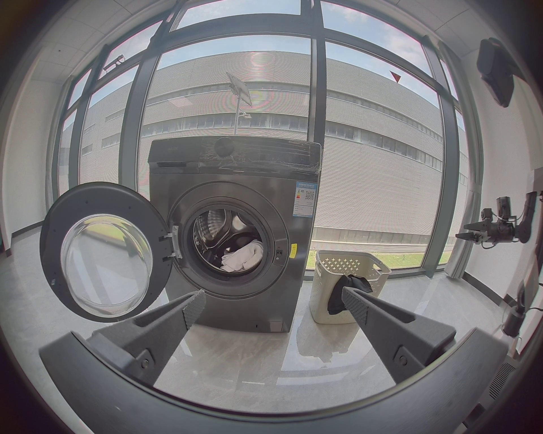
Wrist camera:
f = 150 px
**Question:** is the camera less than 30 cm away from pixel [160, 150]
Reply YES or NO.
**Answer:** NO

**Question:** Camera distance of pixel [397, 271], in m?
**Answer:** 1.116 m

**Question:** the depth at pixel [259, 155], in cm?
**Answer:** 43.1 cm

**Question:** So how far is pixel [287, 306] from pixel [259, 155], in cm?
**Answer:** 60.7 cm

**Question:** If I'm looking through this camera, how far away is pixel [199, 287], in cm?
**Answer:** 54.4 cm

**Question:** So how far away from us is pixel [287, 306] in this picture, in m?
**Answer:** 0.580 m

